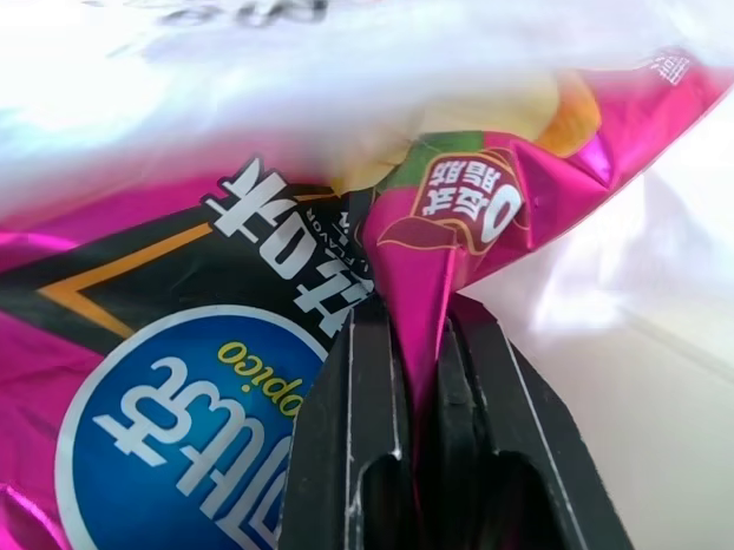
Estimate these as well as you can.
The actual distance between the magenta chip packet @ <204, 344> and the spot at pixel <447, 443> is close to 5.4 cm.
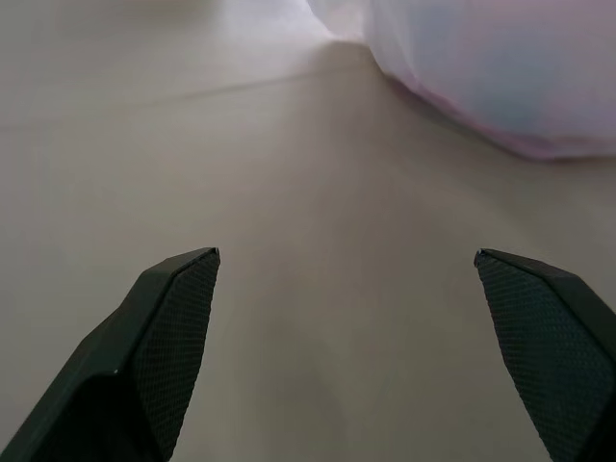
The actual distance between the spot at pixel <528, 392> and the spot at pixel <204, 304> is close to 7.2 cm.
